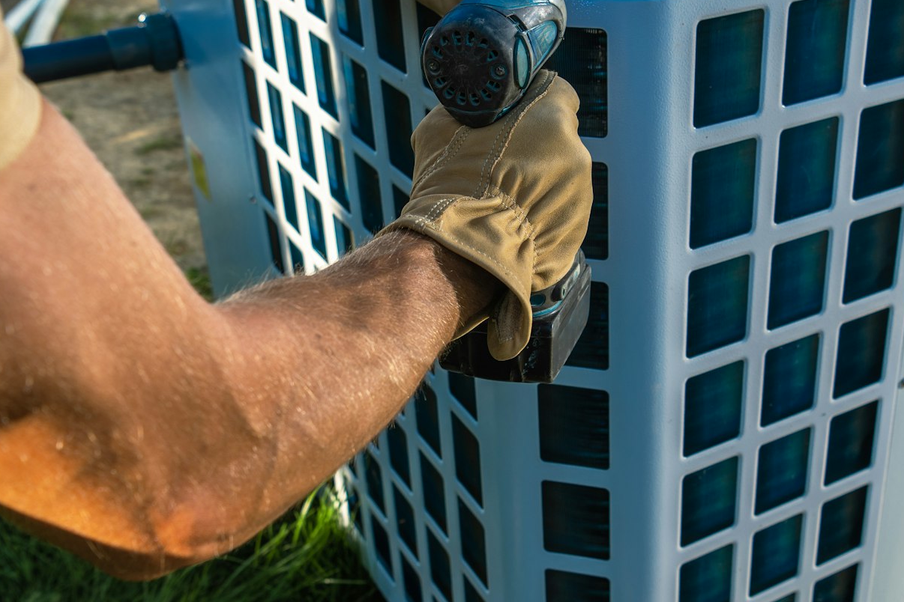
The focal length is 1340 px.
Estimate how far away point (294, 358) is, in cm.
59.3
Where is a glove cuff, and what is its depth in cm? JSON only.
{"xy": [490, 253], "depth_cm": 68.3}
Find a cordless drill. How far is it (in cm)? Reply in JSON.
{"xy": [480, 97], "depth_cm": 68.2}
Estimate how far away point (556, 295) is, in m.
0.73
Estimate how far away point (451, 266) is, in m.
0.67
